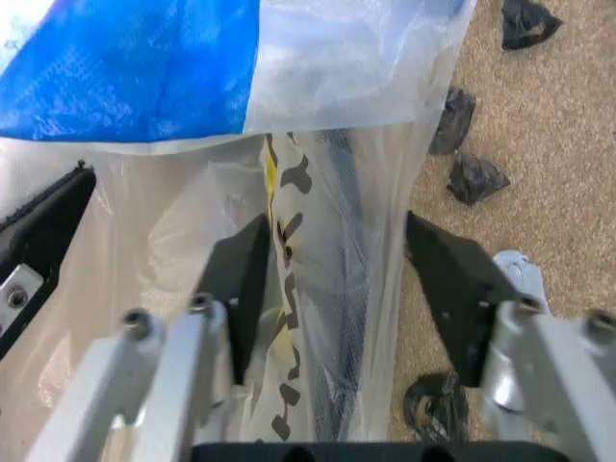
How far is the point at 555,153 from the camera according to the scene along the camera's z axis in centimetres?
30.2

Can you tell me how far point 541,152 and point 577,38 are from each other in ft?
0.301

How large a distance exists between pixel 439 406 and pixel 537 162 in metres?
0.207

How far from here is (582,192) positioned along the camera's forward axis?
290 mm

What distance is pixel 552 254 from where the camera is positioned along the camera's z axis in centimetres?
29.3

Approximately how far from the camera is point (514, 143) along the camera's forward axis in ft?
1.040

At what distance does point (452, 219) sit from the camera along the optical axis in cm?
33.1

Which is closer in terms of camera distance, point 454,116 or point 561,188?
point 561,188

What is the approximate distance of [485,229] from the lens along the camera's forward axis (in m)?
0.318

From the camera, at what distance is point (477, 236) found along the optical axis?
12.60 inches

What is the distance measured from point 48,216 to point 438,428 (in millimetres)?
332

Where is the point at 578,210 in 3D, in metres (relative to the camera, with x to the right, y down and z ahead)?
(0.256, -0.016, 0.289)

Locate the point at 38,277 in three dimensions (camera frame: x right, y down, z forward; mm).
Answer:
(-100, 12, 115)

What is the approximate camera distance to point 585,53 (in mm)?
302

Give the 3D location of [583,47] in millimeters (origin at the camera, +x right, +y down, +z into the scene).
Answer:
(272, -136, 303)

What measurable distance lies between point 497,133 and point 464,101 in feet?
0.141

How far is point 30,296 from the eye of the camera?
0.112m

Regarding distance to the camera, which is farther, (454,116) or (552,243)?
(454,116)

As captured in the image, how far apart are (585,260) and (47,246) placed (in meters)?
0.392

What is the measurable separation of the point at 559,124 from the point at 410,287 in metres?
0.187
